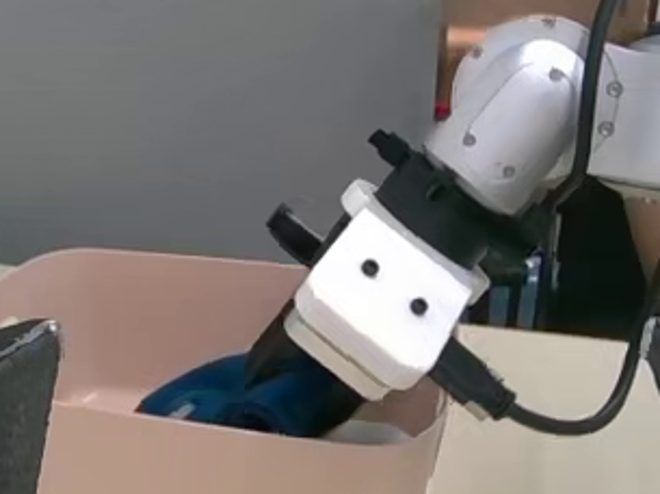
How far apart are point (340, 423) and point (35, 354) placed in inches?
10.75

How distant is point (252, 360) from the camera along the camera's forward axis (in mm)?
366

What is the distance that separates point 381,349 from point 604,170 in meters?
0.105

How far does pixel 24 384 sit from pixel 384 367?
18.1 cm

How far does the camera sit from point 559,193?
1.012 ft

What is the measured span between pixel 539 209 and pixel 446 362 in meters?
0.073

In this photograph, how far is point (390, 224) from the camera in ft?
0.939

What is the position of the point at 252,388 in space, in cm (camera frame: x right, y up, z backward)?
(-3.3, -6.0, -35.7)

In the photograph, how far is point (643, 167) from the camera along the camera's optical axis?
29.4 centimetres

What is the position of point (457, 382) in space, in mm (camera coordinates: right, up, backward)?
(41, -43, -275)

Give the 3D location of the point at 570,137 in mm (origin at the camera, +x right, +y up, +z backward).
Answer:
(82, 37, -297)

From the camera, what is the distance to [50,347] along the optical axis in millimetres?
96

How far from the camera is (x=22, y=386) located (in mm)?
86

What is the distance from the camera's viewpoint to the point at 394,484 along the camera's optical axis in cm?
31.9

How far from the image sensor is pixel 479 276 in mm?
303

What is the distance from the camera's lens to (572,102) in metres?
0.291
